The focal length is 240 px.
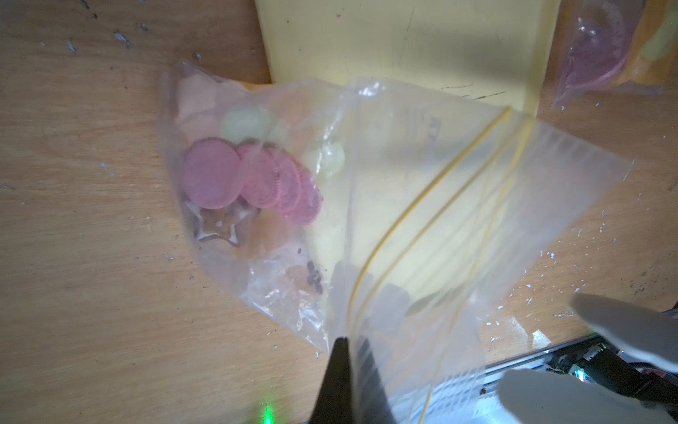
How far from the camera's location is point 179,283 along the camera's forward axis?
7.75 inches

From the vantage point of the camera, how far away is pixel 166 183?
0.166m

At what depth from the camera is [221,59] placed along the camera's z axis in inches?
5.80

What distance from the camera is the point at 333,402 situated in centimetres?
6.4

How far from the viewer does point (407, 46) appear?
0.571 ft

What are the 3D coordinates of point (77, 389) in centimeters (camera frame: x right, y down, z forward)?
(-23.6, 14.3, 20.7)

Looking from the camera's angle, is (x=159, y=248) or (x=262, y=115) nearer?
(x=262, y=115)

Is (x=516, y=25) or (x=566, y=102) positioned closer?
(x=516, y=25)

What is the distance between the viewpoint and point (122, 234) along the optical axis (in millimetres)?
170

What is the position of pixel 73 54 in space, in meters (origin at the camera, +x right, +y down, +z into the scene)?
(-0.149, -0.081, 0.129)

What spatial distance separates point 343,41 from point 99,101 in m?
0.153

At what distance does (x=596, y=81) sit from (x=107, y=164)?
41.9cm

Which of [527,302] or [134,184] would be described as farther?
[527,302]

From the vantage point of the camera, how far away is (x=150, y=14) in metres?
0.131

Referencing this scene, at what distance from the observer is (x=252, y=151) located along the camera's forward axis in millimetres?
162

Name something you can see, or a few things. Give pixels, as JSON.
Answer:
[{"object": "resealable bag", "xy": [440, 184]}]

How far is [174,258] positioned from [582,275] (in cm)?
55.3

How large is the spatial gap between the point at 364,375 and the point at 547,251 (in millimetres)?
371
